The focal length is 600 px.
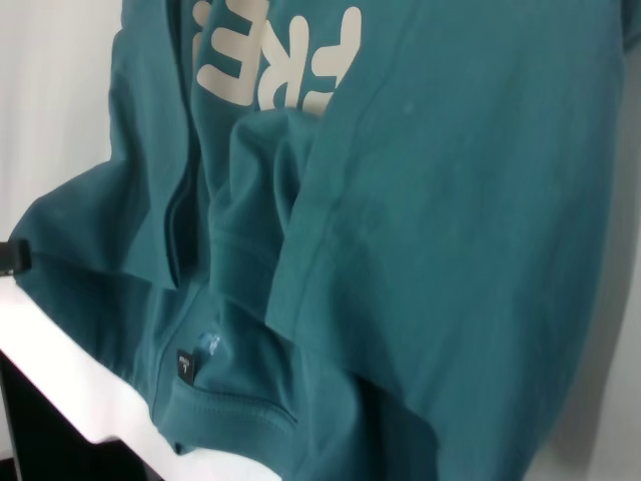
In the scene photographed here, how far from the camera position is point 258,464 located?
0.304 metres

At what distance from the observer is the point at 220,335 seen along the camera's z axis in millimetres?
286

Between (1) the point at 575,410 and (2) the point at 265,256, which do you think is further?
(2) the point at 265,256

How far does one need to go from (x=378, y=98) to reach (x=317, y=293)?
80mm

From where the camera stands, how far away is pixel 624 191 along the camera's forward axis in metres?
0.181

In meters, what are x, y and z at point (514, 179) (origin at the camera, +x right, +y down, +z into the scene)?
(0.060, -0.020, 0.194)

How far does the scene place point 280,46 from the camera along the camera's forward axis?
29.7 cm

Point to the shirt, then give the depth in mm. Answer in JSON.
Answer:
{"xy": [481, 200], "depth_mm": 202}

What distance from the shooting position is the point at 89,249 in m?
0.410

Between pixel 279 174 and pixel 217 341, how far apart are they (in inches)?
3.31

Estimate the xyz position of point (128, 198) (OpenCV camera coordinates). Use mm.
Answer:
(-133, -30, 411)

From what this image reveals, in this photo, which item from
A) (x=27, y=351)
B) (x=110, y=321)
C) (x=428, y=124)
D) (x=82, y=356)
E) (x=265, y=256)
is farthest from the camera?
(x=27, y=351)

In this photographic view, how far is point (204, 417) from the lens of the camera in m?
0.293

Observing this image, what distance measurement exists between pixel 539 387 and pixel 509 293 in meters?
0.030

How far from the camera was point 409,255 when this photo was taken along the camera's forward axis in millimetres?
224

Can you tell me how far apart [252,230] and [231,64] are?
96mm

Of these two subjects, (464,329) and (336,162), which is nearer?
(464,329)

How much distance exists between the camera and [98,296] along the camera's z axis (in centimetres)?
42.5
